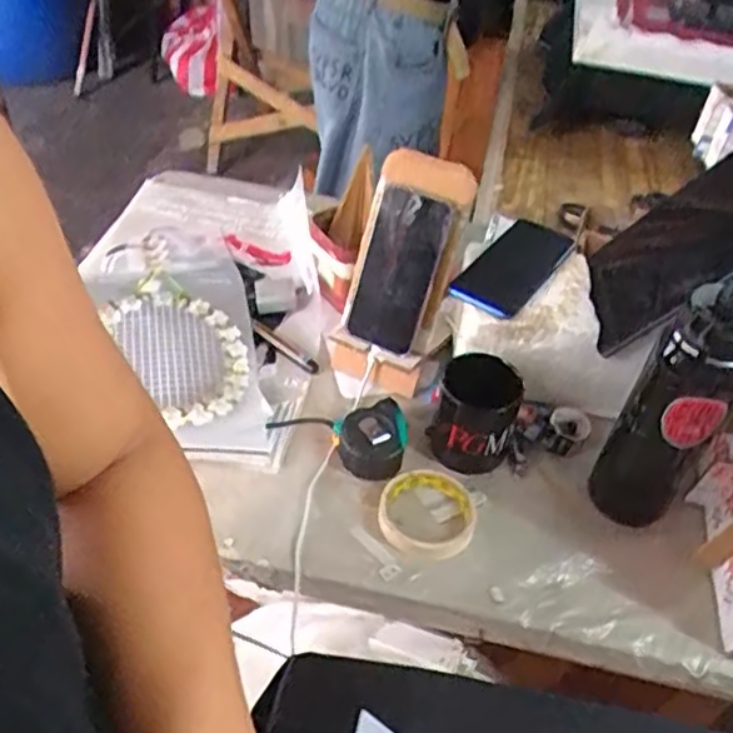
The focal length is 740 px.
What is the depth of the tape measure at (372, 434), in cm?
76.5
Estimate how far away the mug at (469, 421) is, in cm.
74.8
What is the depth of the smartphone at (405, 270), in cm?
80.2
